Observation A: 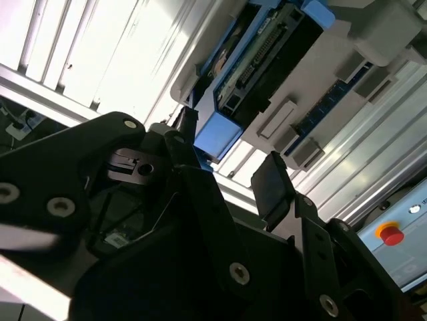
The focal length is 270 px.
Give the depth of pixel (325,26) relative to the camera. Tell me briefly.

Looks like 128 mm.

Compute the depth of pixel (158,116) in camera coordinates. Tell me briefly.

The camera is 324 mm from pixel (158,116).

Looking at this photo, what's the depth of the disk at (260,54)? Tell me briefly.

144 mm.

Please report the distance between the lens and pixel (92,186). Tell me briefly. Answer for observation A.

91 mm.

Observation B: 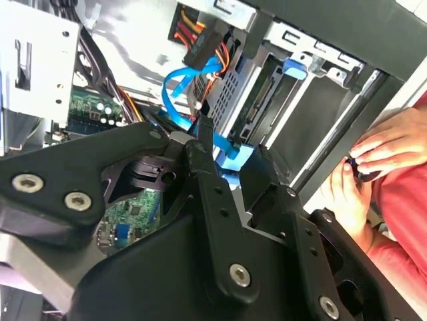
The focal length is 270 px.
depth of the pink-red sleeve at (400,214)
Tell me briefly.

642 mm.

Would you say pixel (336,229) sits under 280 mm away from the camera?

Yes.

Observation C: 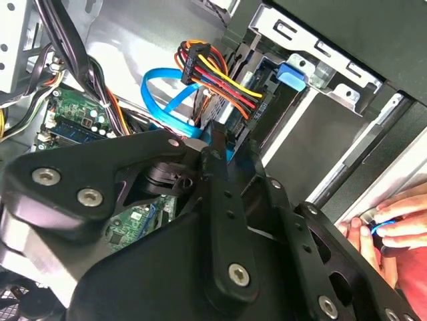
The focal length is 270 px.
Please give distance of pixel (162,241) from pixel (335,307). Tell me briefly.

49 mm or so.

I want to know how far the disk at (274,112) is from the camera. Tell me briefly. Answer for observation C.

Around 169 mm.

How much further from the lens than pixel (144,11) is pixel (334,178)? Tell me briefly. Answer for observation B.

by 207 mm

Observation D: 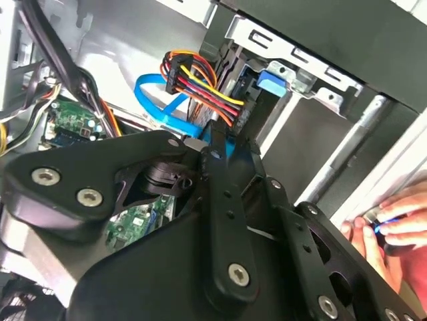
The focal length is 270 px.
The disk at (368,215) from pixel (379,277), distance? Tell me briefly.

Roughly 373 mm.

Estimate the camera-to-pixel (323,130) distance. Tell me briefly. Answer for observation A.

Pixel (323,130) sits about 339 mm away.

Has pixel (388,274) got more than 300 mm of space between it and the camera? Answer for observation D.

Yes.

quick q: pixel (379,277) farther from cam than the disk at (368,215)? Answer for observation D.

No.

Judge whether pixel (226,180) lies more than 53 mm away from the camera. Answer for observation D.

Yes.

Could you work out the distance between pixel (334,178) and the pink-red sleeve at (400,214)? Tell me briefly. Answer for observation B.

299 mm or so.

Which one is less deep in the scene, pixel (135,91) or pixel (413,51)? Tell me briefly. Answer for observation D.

Pretty sure it's pixel (413,51).

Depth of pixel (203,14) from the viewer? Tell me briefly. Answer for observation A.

Depth: 265 mm.

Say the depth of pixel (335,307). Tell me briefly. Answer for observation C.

Close to 68 mm.

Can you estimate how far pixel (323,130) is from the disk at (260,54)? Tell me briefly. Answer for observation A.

The distance is about 229 mm.

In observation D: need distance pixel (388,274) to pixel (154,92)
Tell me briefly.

440 mm or so.

